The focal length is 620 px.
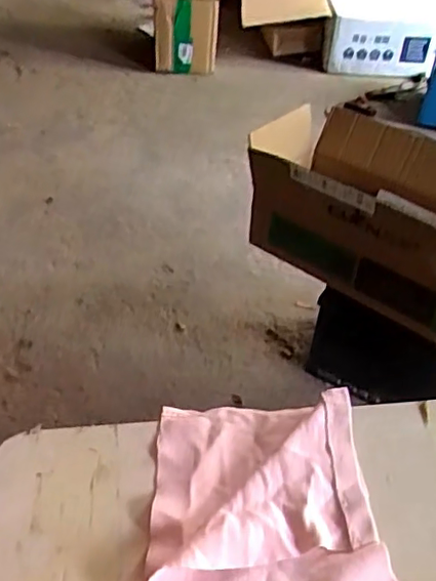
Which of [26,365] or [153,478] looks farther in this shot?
[26,365]

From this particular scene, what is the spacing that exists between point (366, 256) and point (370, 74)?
108.8cm

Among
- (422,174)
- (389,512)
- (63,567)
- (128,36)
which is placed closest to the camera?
(63,567)

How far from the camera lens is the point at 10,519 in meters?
0.337

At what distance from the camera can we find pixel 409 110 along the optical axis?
1.571 m

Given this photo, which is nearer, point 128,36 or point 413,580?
point 413,580

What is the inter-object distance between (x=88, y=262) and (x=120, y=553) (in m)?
0.941

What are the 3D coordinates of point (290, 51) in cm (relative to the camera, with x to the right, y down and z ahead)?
(20.5, -66.7, 179.9)

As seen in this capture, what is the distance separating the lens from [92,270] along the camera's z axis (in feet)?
3.961

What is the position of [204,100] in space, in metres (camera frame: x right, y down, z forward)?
(-0.034, -0.486, 1.643)

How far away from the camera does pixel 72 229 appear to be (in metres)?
1.327

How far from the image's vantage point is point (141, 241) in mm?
1247

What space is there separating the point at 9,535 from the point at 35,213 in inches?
44.66

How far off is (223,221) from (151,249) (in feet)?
0.517

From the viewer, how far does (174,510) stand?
1.115 ft

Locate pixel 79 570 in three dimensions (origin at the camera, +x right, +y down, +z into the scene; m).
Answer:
(-0.074, 0.150, 0.319)

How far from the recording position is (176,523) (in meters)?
0.334

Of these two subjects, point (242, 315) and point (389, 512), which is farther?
point (242, 315)

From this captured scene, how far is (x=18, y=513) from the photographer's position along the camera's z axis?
0.340 metres

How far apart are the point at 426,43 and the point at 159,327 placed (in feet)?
3.555

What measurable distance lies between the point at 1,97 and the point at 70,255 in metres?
0.781

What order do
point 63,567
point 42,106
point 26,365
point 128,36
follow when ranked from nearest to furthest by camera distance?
point 63,567
point 26,365
point 42,106
point 128,36

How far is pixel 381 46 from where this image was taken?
1.635m
